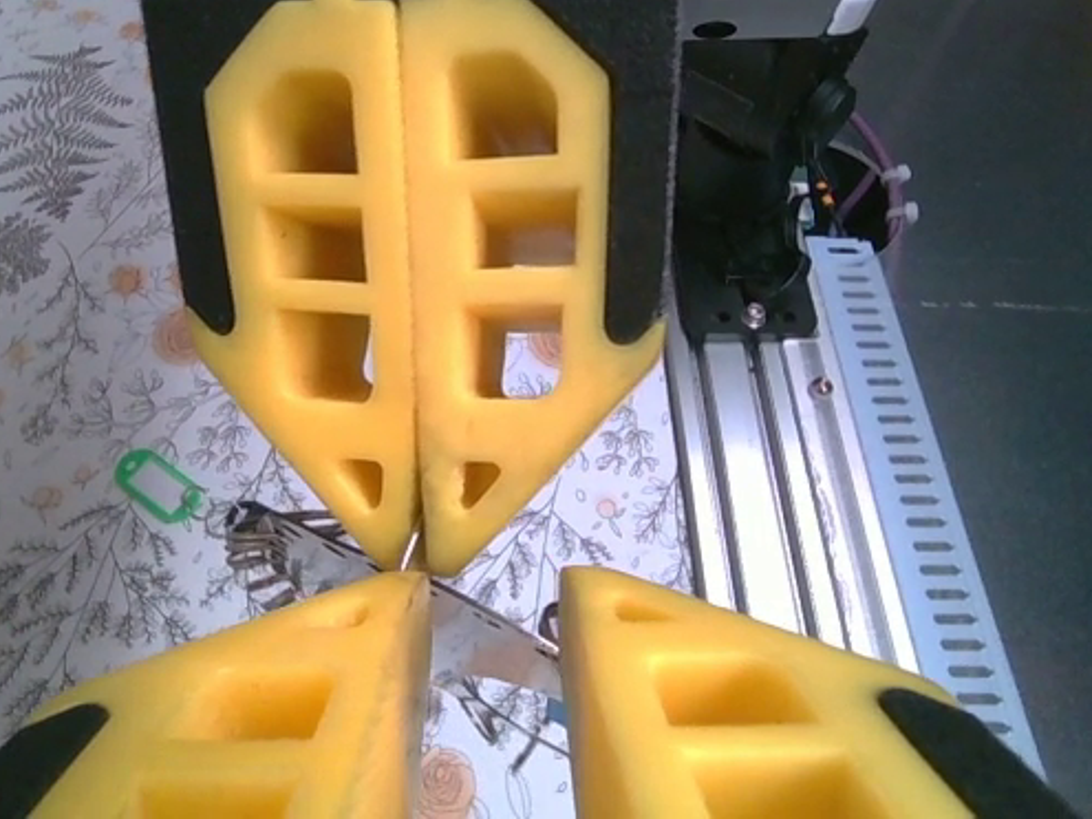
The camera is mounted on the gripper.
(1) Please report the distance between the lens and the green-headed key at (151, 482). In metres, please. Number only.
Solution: 0.418
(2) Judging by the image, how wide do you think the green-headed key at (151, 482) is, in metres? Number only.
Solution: 0.025
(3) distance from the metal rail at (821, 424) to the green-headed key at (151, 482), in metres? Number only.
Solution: 0.336
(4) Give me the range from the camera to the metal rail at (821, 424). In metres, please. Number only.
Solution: 0.436
